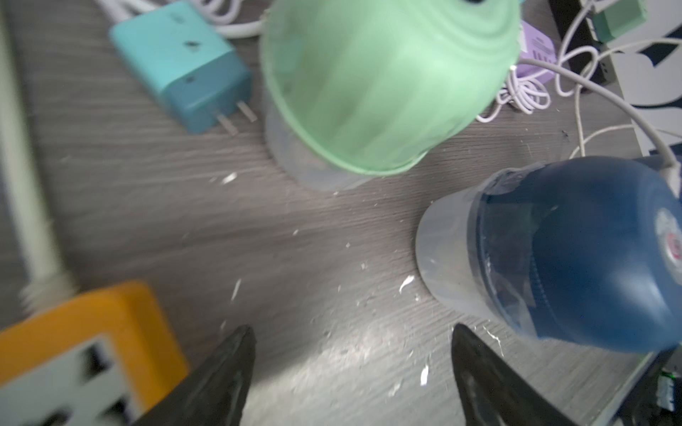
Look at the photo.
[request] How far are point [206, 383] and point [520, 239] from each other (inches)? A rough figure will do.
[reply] 5
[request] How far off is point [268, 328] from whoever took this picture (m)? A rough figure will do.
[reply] 0.13
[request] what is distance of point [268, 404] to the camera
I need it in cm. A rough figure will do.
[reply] 12
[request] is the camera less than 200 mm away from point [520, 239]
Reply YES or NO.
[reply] YES.
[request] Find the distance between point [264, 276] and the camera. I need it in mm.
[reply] 131
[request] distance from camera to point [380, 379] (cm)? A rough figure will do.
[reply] 15
